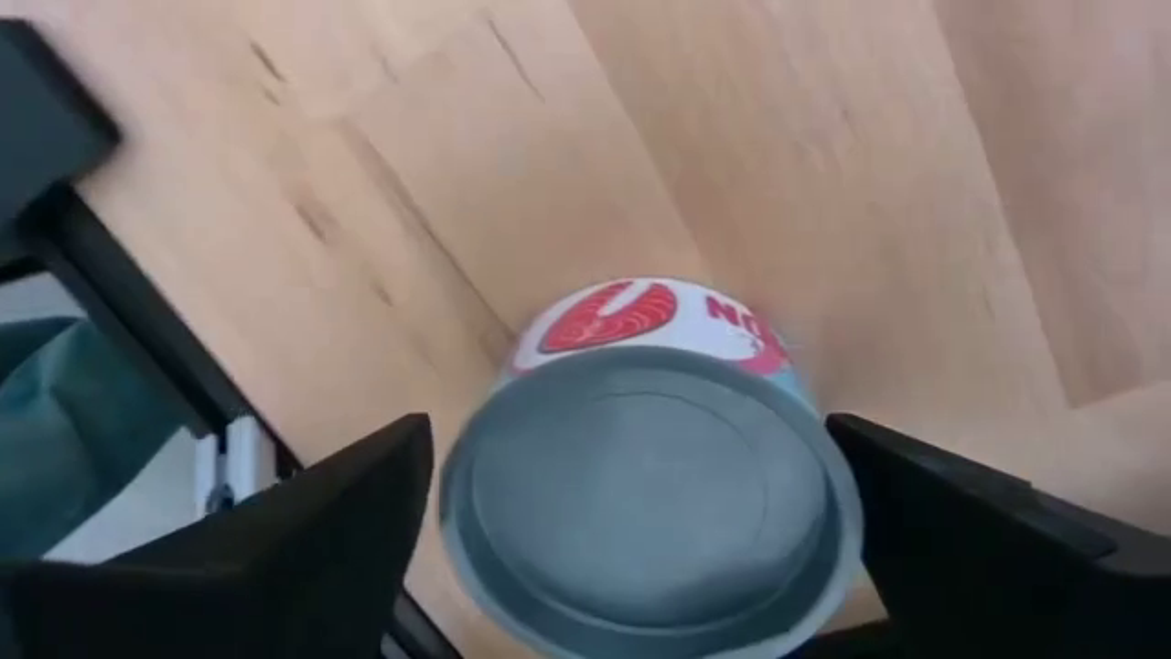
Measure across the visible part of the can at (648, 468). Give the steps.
True span ≈ 6.0 cm
Edges: (445, 468), (848, 468)
Span in pixels = 848 - 445 = 403 px
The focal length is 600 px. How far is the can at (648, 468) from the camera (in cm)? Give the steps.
Depth = focal length × true span / span in pixels = 600 × 6.0 / 403 = 8.9 cm
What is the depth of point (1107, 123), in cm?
8.5
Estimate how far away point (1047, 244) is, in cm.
9.2
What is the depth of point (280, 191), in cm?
10.6
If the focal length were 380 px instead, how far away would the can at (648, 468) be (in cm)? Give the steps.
Depth = focal length × true span / span in pixels = 380 × 6.0 / 403 = 5.7 cm
